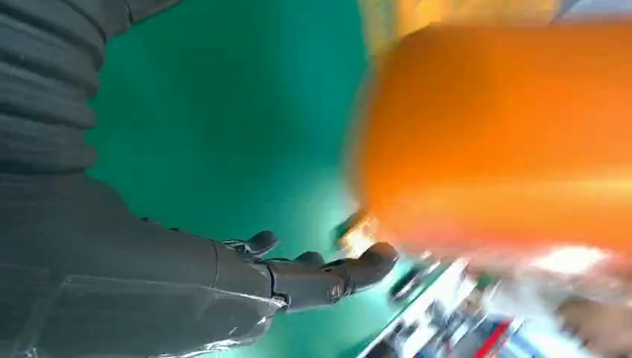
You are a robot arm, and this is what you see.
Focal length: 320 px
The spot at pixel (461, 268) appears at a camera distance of 81.1 centimetres.
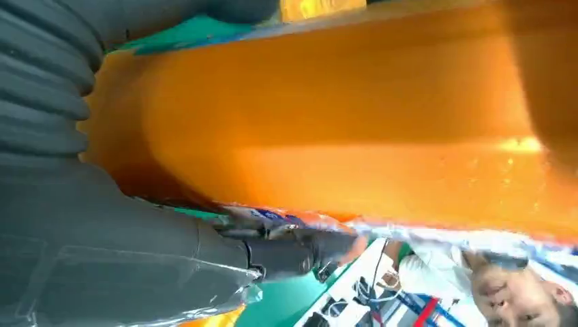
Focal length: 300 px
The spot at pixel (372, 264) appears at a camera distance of 83.3 centimetres.
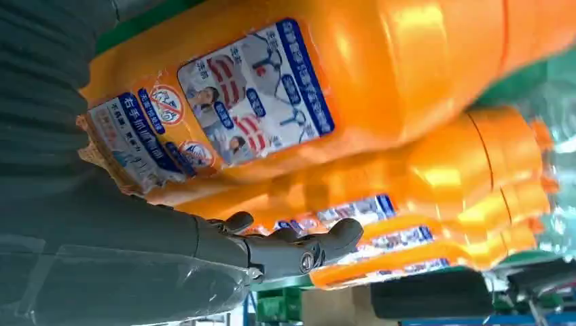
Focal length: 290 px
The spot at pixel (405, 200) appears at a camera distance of 20.1 centimetres.
